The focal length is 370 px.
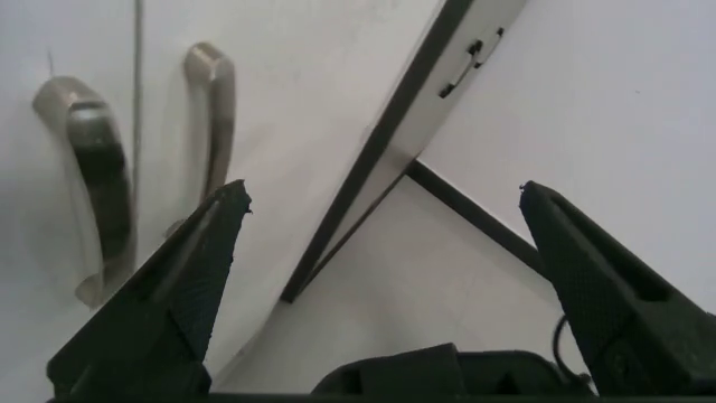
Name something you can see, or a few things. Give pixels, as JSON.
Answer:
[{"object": "handles", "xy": [213, 113]}]

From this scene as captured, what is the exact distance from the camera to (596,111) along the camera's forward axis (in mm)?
832

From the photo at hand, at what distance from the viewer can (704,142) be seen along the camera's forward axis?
0.771 metres

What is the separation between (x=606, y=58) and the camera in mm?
783

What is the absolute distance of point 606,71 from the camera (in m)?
0.792

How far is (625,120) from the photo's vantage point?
0.813 m
